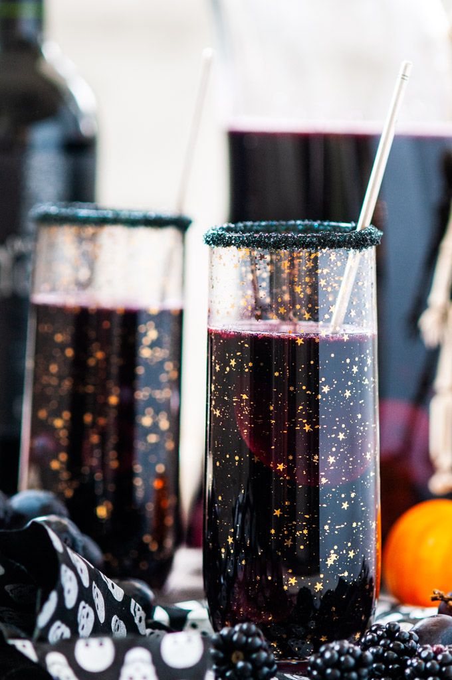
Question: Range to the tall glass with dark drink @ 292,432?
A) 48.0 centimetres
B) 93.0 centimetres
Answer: A

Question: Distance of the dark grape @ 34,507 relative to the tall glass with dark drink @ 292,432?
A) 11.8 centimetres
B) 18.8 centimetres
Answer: A

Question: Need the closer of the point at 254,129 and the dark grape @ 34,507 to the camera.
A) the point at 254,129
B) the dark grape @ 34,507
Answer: B

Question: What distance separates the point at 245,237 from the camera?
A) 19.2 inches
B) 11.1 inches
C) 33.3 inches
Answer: A

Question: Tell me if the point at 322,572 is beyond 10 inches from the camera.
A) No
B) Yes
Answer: B

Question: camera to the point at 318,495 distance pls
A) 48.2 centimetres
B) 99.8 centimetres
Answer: A

